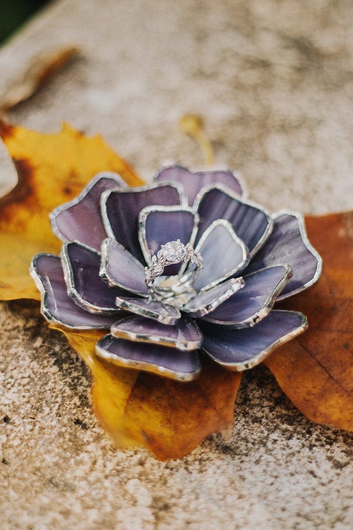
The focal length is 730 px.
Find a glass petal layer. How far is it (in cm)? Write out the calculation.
Position in the image: (150, 358)
Endpoints: (95, 346), (199, 369)
Size in the image = sqrt((199 - 95)^2 + (369 - 346)^2) = 107 px
Real size: about 3.6 cm
Distance from the camera = focal length * real size / size in the image = 730 * 3.6 / 107 = 24.6 cm
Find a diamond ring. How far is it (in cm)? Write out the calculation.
Position in the image: (170, 259)
Endpoints: (145, 274), (192, 247)
Size in the image = sqrt((192 - 145)^2 + (274 - 247)^2) = 54 px
Real size: about 2.0 cm
Distance from the camera = focal length * real size / size in the image = 730 * 2.0 / 54 = 27.0 cm
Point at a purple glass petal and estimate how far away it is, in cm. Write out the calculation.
Position in the image: (250, 338)
Endpoints: (205, 351), (306, 323)
Size in the image = sqrt((306 - 205)^2 + (351 - 323)^2) = 105 px
Real size: about 3.7 cm
Distance from the camera = focal length * real size / size in the image = 730 * 3.7 / 105 = 25.7 cm
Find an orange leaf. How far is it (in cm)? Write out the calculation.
Position in the image: (157, 402)
Endpoints: (50, 326), (232, 424)
Size in the image = sqrt((232 - 50)^2 + (424 - 326)^2) = 207 px
Real size: about 7.3 cm
Distance from the camera = focal length * real size / size in the image = 730 * 7.3 / 207 = 25.7 cm
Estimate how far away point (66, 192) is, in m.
0.320
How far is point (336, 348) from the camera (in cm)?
27.6
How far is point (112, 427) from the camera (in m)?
0.261
